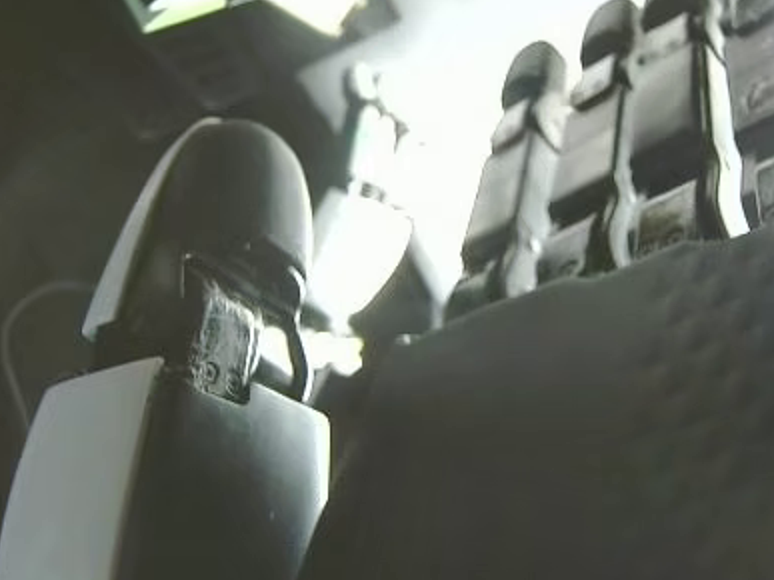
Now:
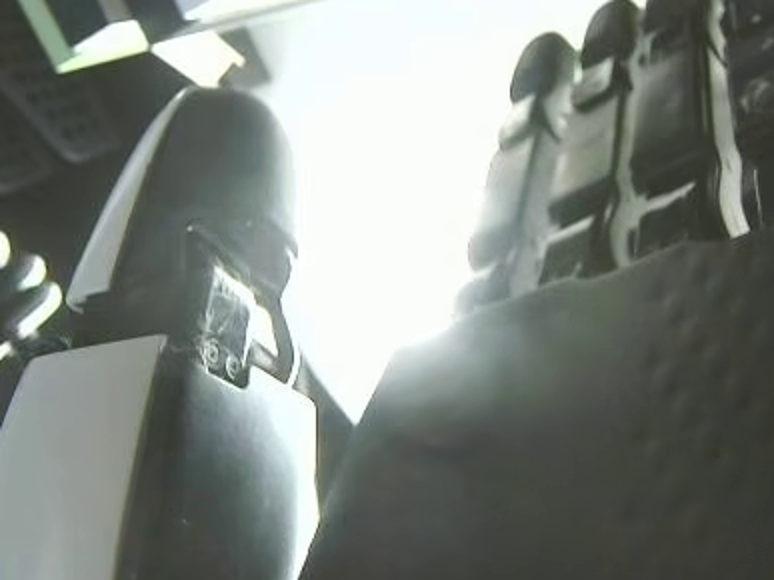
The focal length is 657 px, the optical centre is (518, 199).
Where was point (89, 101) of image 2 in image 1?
[221, 47]
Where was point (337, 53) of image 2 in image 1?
out of view
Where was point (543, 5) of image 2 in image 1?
out of view
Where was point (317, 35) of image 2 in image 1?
out of view
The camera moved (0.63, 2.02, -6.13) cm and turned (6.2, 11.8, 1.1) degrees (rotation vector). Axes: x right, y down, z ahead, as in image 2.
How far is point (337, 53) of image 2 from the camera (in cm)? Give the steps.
Match in image 1: out of view, so can't triangulate
Depth ~ 55.3 cm
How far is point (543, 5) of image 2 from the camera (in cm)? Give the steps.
Match in image 1: out of view, so can't triangulate
Depth ~ 47.2 cm
